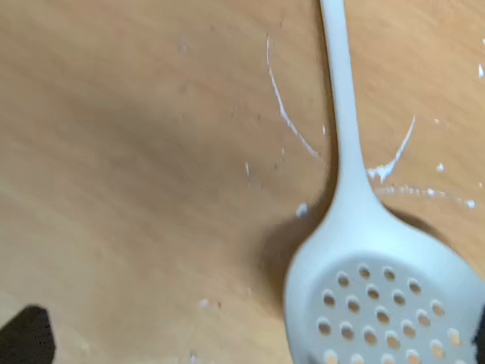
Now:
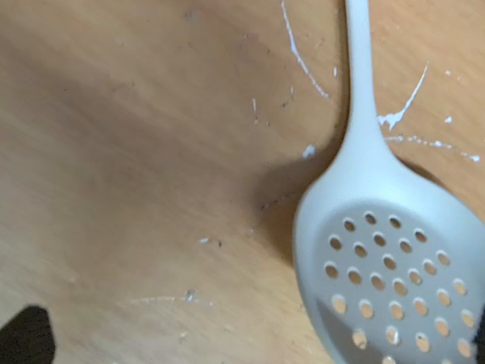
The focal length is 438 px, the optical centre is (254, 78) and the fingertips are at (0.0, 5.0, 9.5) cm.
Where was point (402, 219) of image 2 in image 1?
[396, 270]
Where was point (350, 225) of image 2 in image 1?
[344, 279]
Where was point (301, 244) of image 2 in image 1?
[292, 302]
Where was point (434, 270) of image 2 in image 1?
[428, 320]
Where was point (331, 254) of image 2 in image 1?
[324, 310]
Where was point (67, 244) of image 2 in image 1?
[77, 313]
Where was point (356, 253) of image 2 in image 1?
[349, 307]
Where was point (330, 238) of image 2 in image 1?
[324, 294]
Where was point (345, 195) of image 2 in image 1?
[337, 250]
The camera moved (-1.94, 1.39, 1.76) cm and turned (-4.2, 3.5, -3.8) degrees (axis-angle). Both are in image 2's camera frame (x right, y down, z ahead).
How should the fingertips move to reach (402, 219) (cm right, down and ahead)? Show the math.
Match in image 1: (396, 270)
Lens distortion: small
Corrected for the turn = (396, 270) rotated by (4.2, -3.5, 3.8) degrees = (352, 238)
Disparity in x = 352 - 402 = -50 px
Pixels from centre = 352 - 254 = 98 px
Depth = (focal length · move right - pixels from centre · move ahead) / disparity = (438 · (-1.94) - 98 · 1.76) / (-50) = (-849.72 - 172.48) / (-50) = -1022.2 / (-50) = 20.4 cm
Right of the camera ≈ 6.9 cm
Down from the camera ≈ 6.1 cm
From the fingertips = (right, down, depth) - fingertips = (6.9, 6.1, 20.4) - (0.0, 5.0, 9.5) = (6.9, 1.1, 10.9) cm
If I closed now, would that point be between the fingertips? no
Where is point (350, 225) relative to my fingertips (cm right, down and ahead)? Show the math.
Match in image 1: (344, 279)
Lens distortion: small
Corrected for the turn = (344, 279) rotated by (4.2, -3.5, 3.8) degrees = (302, 244)
Disparity in x = 302 - 350 = -48 px
Pixels from centre = 302 - 254 = 48 px
Depth = (focal length · move right - pixels from centre · move ahead) / disparity = (438 · (-1.94) - 48 · 1.76) / (-48) = (-849.72 - 84.48) / (-48) = -934.2 / (-48) = 19.5 cm
Right of the camera ≈ 4.3 cm
Down from the camera ≈ 6.1 cm
From the fingertips = (right, down, depth) - fingertips = (4.3, 6.1, 19.5) - (0.0, 5.0, 9.5) = (4.3, 1.1, 10.0) cm
If I closed now, would that point be between the fingertips? no
